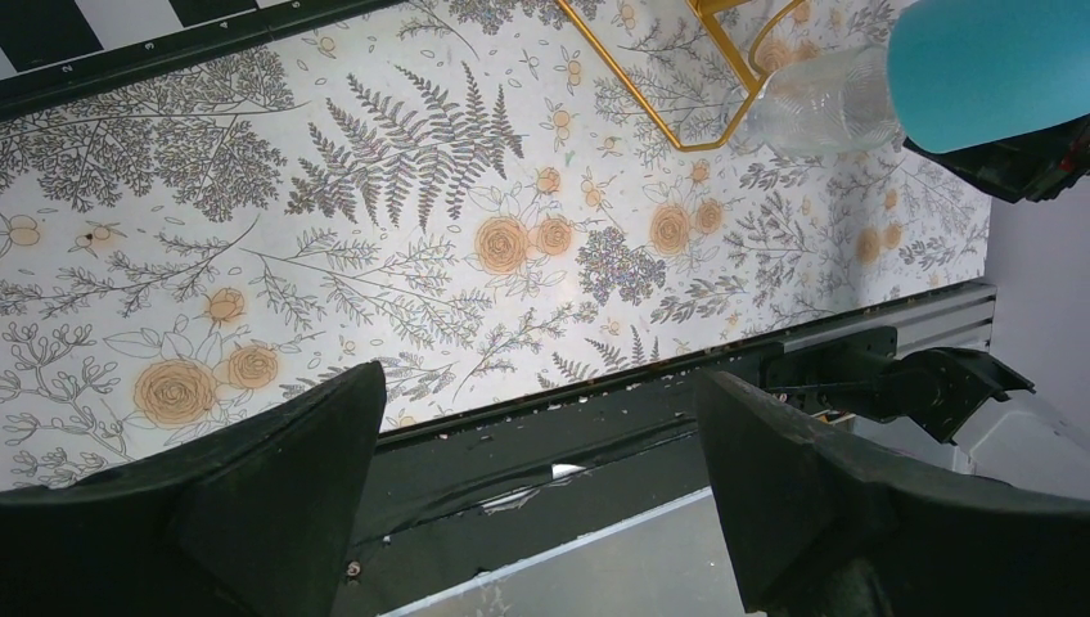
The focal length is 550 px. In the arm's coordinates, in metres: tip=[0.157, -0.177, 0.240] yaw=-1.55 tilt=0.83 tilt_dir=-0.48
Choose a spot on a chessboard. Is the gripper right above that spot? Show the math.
Chessboard: pixel (81, 45)
Spot straight below the gripper: (375, 289)
Error right in the image ≈ -0.130 m
Error up in the image ≈ 0.123 m
Image right, in the arm's axes = (cos(yaw), sin(yaw)) = (cos(-1.55), sin(-1.55)) = (0.021, -1.000)
Image up, in the arm's axes = (-sin(yaw), cos(yaw)) = (1.000, 0.021)
Move = error right × image right + error up × image up = -0.130 × (0.021, -1.000) + 0.123 × (1.000, 0.021) = (0.120, 0.133) m
New position = tip + move = (0.157, -0.177) + (0.120, 0.133) = (0.277, -0.044) m
Distance to move = √(0.120² + 0.133²) = 0.179 m
Lined up (within 0.02 m)? 0.179 ≥ 0.02, so no
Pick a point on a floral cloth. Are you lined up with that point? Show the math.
Floral cloth: pixel (395, 189)
Spot straight below the gripper: (375, 289)
Error right in the image ≈ 0.015 m
Error up in the image ≈ 0.063 m
Image right, in the arm's axes = (cos(yaw), sin(yaw)) = (cos(-1.55), sin(-1.55)) = (0.021, -1.000)
Image up, in the arm's axes = (-sin(yaw), cos(yaw)) = (1.000, 0.021)
Move = error right × image right + error up × image up = 0.015 × (0.021, -1.000) + 0.063 × (1.000, 0.021) = (0.063, -0.014) m
New position = tip + move = (0.157, -0.177) + (0.063, -0.014) = (0.220, -0.191) m
Distance to move = √(0.063² + (-0.014)²) = 0.065 m
Lined up (within 0.02 m)? 0.065 ≥ 0.02, so no
